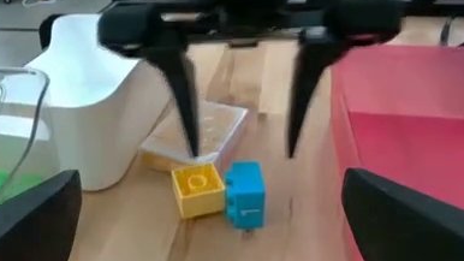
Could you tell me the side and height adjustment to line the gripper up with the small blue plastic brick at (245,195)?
Shift 0.032m right and 0.078m down.
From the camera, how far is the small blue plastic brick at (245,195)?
Close to 0.250m.
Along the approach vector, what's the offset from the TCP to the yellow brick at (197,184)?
0.150m from the fingertips.
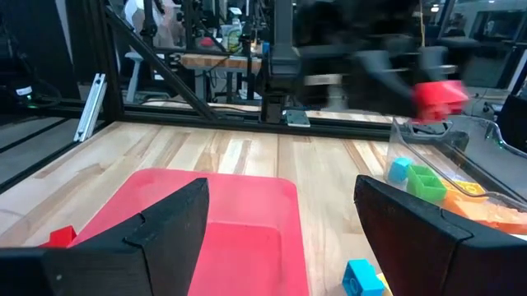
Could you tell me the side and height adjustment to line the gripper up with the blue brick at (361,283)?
Shift 0.076m right and 0.140m down.
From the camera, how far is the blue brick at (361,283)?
Close to 0.234m.
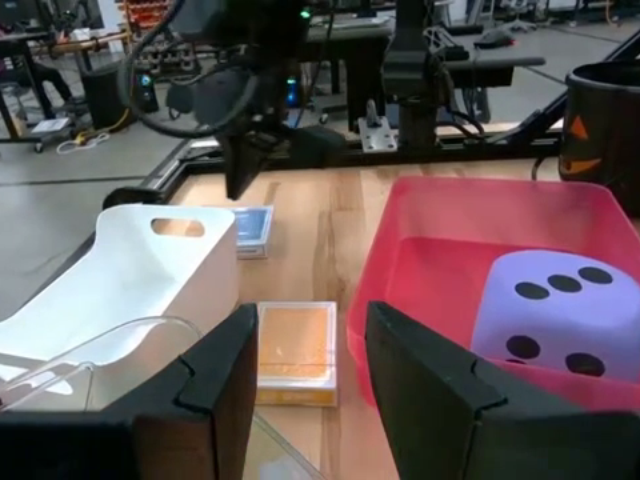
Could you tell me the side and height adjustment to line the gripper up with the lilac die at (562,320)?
Shift 0.142m right and 0.061m down.
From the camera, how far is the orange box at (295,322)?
Close to 0.341m.
